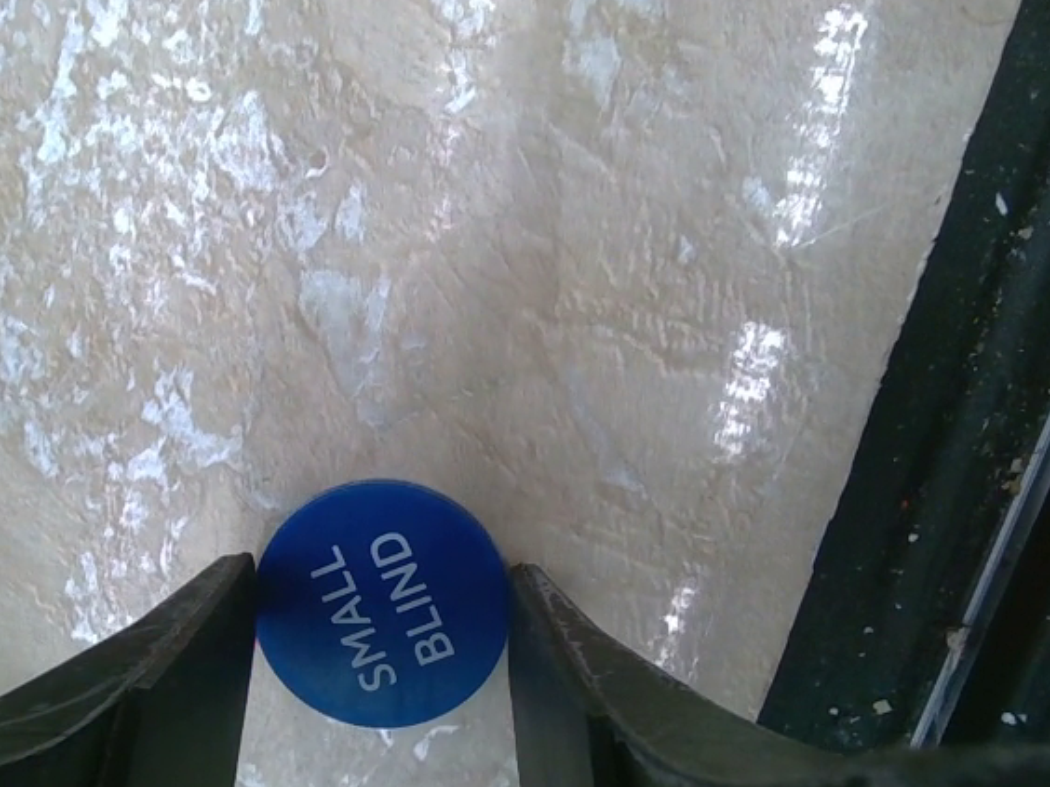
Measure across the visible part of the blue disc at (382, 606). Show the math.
Actual span ≈ 4.5 cm
Opposite edges: (382, 480), (382, 728)
Apparent span = 728 - 480 = 248 px
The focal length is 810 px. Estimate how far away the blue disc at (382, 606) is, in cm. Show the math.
Distance = focal length · actual span / apparent span = 810 · 4.5 / 248 = 14.7 cm
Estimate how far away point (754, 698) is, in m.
0.156
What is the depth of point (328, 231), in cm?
14.3
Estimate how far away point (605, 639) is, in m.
0.103
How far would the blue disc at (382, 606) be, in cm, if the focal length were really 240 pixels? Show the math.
Distance = focal length · actual span / apparent span = 240 · 4.5 / 248 = 4.4 cm
